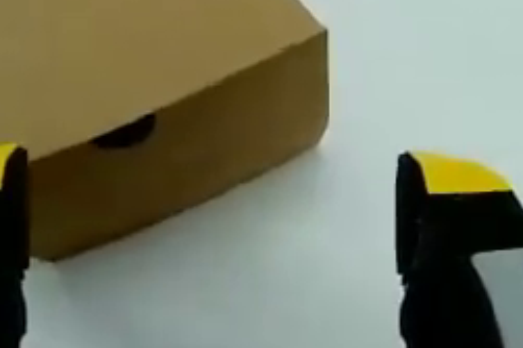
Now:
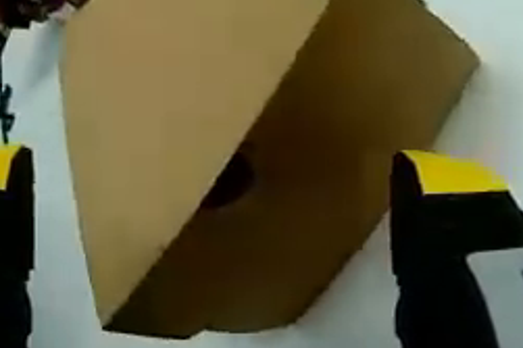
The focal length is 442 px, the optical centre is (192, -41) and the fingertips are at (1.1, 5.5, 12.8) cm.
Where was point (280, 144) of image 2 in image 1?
[174, 125]
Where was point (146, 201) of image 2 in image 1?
[24, 102]
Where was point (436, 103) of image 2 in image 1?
[292, 144]
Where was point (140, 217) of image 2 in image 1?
[4, 110]
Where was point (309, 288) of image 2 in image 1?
[102, 234]
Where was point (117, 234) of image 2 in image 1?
out of view
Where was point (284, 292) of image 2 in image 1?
[81, 229]
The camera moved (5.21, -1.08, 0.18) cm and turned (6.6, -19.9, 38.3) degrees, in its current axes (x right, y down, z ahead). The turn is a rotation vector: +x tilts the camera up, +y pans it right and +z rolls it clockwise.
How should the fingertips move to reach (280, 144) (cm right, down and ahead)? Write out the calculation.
Same point in image 1: (174, 125)
Lens distortion: large, but it has little effect on this depth
With the camera's turn undone = (174, 125) rotated by (-6.6, 19.9, -38.3) degrees = (468, 118)
Parallax in x = 468 - 280 = 188 px
Pixels from centre = 468 - 192 = 276 px
Depth = (focal length * move right - pixels from centre * move ahead) / parallax = (442 * 5.21 - 276 * 0.18) / 188 = (2302.82 - 49.68) / 188 = 2253.14 / 188 = 12.0 cm
Right of the camera ~ 2.6 cm
Down from the camera ~ 5.4 cm
From the fingertips = (right, down, depth) - fingertips = (2.6, 5.4, 12.0) - (1.1, 5.5, 12.8) = (1.5, -0.1, -0.8) cm
Between the fingers? yes
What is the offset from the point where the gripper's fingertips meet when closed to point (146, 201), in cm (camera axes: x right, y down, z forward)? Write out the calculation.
Same point in image 1: (24, 102)
Lens distortion: large, but it has little effect on this depth
With the camera's turn undone = (24, 102) rotated by (-6.6, 19.9, -38.3) degrees = (312, 179)
Parallax in x = 312 - 146 = 166 px
Pixels from centre = 312 - 192 = 120 px
Depth = (focal length * move right - pixels from centre * move ahead) / parallax = (442 * 5.21 - 120 * 0.18) / 166 = (2302.82 - 21.6) / 166 = 2281.22 / 166 = 13.7 cm
Right of the camera ~ -1.6 cm
Down from the camera ~ 8.4 cm
From the fingertips = (right, down, depth) - fingertips = (-1.6, 8.4, 13.7) - (1.1, 5.5, 12.8) = (-2.7, 2.9, 0.9) cm
Between the fingers? no
